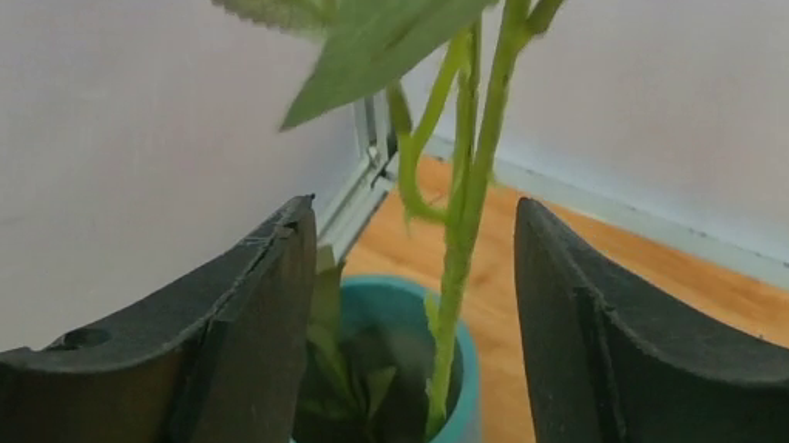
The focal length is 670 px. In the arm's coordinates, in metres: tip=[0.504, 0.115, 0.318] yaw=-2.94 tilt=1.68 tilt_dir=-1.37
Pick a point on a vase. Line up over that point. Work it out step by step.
Vase: at (382, 300)
Where the gripper would land: (420, 398)
Offset right in the image ≈ -0.014 m
Offset up in the image ≈ 0.033 m
Image right, in the arm's axes = (cos(yaw), sin(yaw)) = (cos(-2.94), sin(-2.94)) = (-0.980, -0.200)
Image up, in the arm's axes = (-sin(yaw), cos(yaw)) = (0.200, -0.980)
Move = offset right × image right + offset up × image up = -0.014 × (-0.980, -0.200) + 0.033 × (0.200, -0.980) = (0.020, -0.030) m
New position = tip + move = (0.504, 0.115) + (0.020, -0.030) = (0.524, 0.085) m
Distance to move = √(0.020² + (-0.030)²) = 0.036 m
Lined up before the move (within 0.02 m)? 0.036 ≥ 0.02, so no
